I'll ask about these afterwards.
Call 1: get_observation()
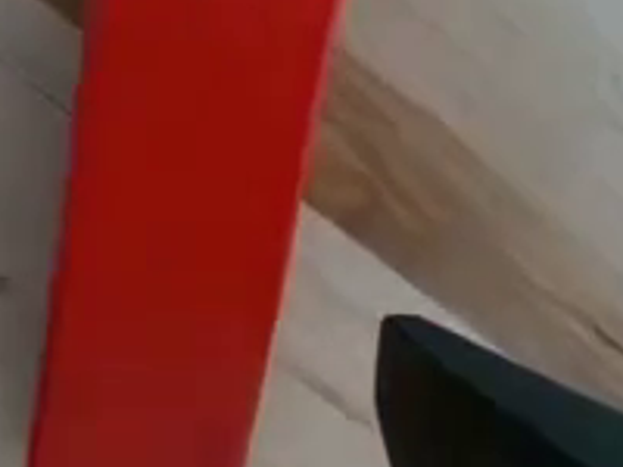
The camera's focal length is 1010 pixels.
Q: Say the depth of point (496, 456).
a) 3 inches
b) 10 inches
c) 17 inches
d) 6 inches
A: a
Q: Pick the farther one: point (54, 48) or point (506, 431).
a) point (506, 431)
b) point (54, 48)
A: b
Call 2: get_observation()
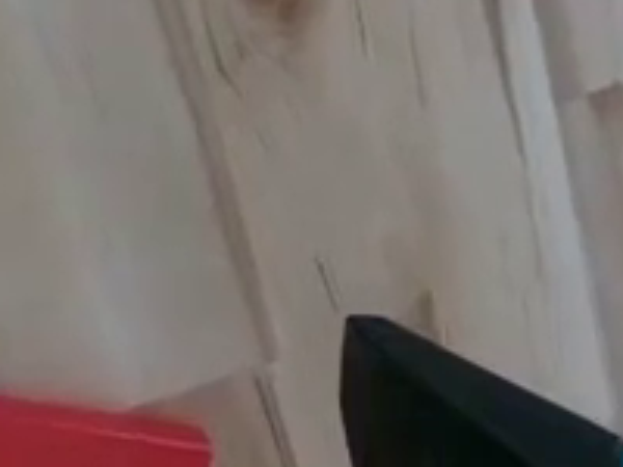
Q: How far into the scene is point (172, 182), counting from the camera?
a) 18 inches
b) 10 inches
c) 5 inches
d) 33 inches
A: b
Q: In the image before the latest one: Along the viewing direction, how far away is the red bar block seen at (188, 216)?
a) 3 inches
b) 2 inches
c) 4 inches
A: c
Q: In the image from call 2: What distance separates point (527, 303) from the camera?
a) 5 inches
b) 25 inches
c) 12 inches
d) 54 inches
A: c
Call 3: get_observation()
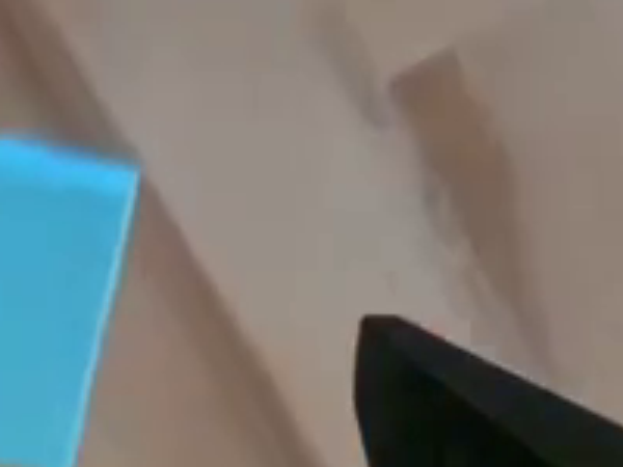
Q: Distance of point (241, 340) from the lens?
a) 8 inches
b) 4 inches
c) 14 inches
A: a
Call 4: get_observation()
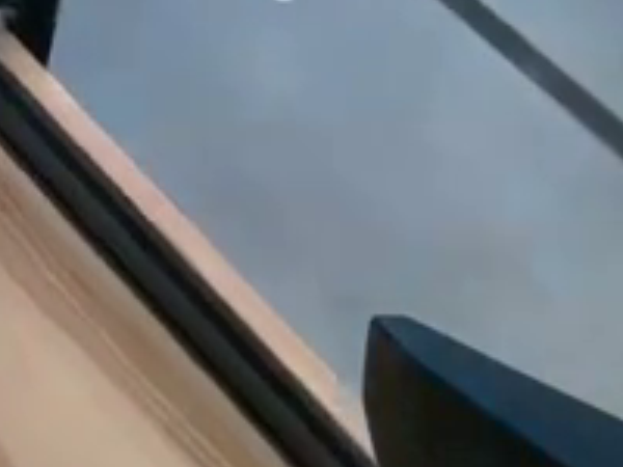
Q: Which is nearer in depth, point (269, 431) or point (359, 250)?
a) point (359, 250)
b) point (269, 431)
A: b
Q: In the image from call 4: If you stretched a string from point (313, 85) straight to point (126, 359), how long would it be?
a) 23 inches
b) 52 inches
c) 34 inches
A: b
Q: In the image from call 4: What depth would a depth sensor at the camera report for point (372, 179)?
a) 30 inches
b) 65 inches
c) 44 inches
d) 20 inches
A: b
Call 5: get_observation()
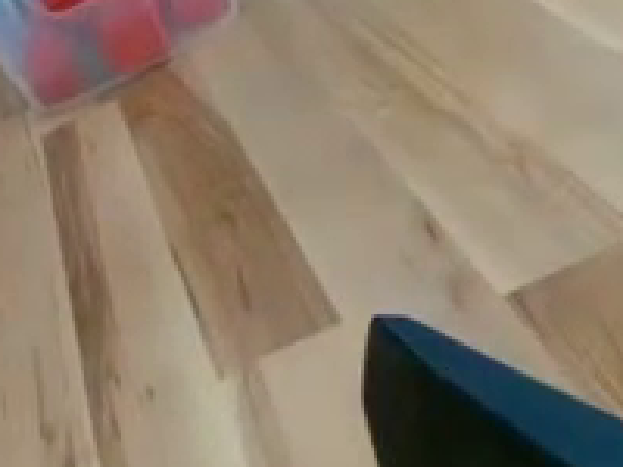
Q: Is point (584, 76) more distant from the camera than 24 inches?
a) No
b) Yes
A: a
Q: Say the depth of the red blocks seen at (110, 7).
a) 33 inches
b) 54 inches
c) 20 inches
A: c
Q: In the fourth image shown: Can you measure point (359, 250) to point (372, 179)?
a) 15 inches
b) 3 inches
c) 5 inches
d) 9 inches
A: c
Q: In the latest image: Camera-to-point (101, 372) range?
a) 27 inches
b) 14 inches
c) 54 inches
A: b
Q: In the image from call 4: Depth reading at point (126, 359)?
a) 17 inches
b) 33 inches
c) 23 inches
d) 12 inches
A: a
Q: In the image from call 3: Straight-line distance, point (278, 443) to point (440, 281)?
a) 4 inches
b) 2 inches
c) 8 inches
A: b
